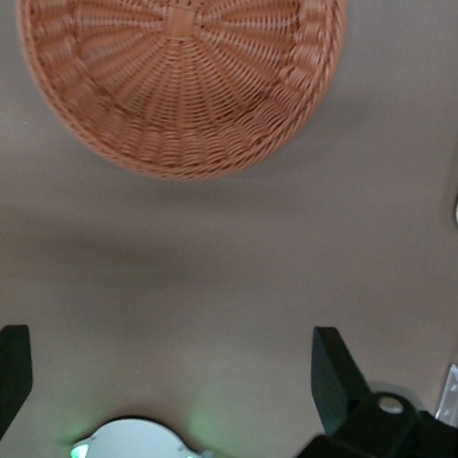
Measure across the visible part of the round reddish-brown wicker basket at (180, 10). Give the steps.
Physical span ≈ 29.0 cm
Edges: (21, 28), (343, 28)
Span in pixels = 343 - 21 = 322 px
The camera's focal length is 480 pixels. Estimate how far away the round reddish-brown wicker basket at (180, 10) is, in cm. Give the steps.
Distance = focal length · physical span / span in pixels = 480 · 29.0 / 322 = 43.2 cm
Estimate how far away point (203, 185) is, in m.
0.536
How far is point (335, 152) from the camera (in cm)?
51.1
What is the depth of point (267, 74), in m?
0.474
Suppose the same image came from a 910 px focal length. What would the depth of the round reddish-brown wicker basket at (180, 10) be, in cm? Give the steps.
Distance = focal length · physical span / span in pixels = 910 · 29.0 / 322 = 82.0 cm
